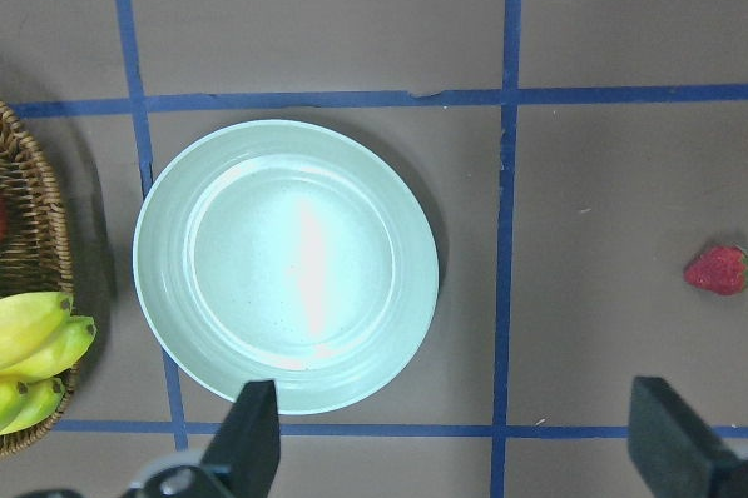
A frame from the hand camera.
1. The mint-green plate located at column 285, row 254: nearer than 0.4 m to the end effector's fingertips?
yes
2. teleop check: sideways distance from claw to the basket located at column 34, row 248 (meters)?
Best guess: 0.276 m to the left.
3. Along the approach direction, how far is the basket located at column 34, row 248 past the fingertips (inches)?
9.4 in ahead.
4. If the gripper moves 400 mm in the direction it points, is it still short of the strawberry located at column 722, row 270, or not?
no
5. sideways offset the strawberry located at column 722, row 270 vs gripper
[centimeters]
17.8 cm to the right, more or less.
